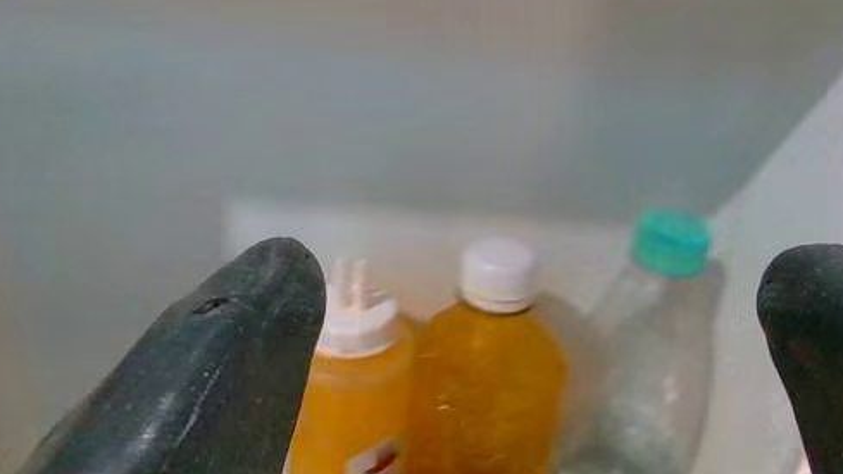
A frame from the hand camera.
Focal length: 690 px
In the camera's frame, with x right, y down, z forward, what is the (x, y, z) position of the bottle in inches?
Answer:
(-0.1, 1.7, 10.0)
